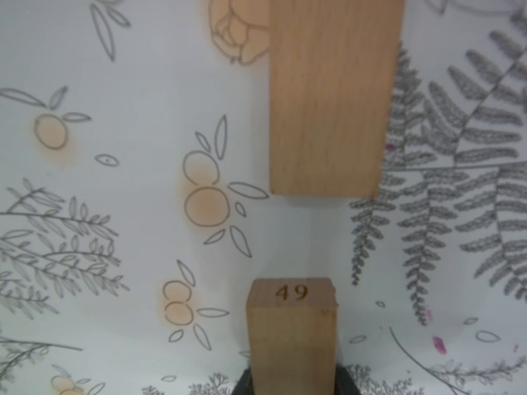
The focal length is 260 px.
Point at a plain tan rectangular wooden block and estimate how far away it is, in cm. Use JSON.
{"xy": [291, 307], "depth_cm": 7.1}
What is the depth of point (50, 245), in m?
0.081
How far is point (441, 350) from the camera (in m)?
0.092
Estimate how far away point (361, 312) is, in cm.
8.7
